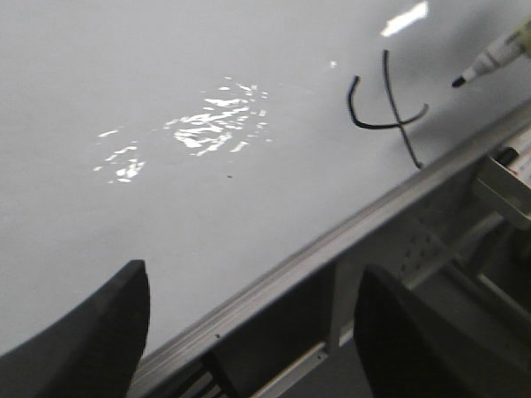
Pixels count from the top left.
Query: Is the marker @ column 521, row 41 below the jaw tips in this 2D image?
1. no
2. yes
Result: 1
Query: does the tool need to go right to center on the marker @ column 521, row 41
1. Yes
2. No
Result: 1
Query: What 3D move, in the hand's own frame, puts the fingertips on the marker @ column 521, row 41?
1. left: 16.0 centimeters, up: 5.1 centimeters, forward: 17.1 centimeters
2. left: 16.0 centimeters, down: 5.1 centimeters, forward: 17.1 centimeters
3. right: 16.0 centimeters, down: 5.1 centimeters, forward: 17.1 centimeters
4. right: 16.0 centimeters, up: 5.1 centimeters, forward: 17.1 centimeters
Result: 4
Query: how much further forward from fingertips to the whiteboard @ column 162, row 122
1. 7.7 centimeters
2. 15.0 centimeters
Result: 2
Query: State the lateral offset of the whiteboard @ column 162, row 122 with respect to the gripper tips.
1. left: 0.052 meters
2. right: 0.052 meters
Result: 1
